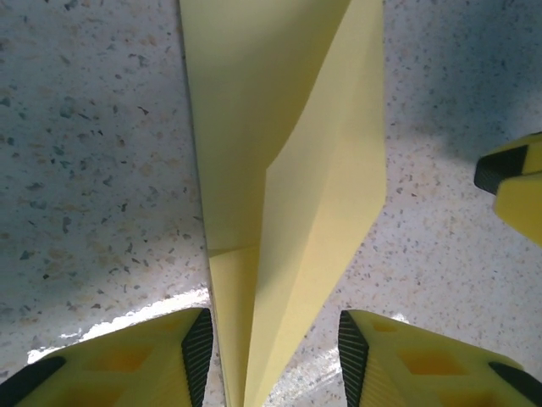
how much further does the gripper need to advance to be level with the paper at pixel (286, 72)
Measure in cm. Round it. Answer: 7 cm.
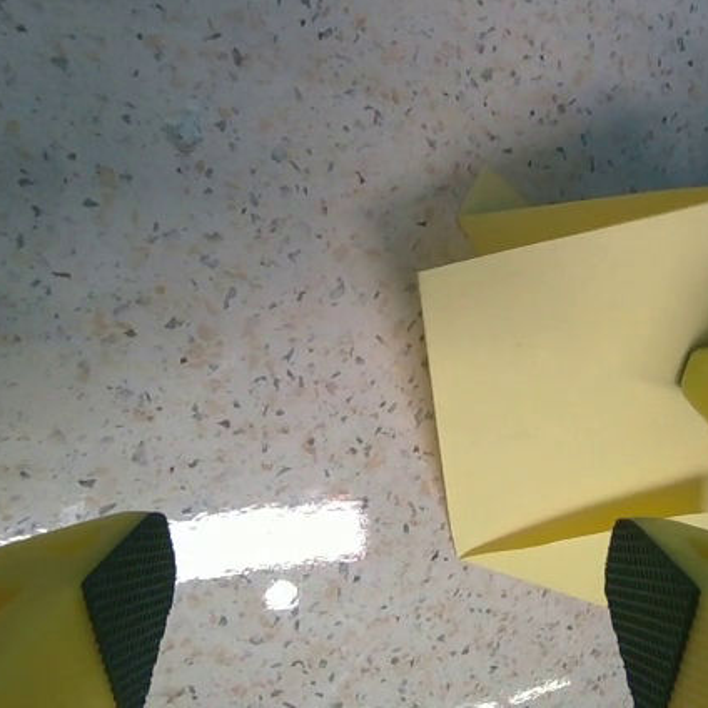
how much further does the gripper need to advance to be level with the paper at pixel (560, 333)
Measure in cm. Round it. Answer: 8 cm.
